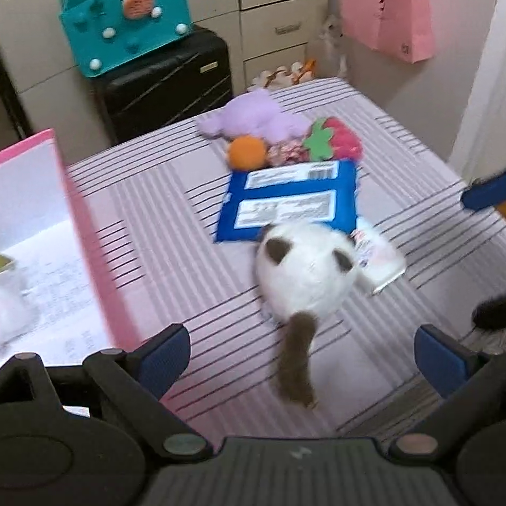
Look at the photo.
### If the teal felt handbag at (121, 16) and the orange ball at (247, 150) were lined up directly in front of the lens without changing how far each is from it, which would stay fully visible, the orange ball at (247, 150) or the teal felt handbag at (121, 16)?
The orange ball.

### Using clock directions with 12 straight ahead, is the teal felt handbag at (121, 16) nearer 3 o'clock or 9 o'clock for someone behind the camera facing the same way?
9 o'clock.

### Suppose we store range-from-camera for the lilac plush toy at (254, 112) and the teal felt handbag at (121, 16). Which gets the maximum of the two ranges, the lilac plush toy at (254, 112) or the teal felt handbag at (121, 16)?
The teal felt handbag.

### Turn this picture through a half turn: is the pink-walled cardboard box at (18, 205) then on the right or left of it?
Right.

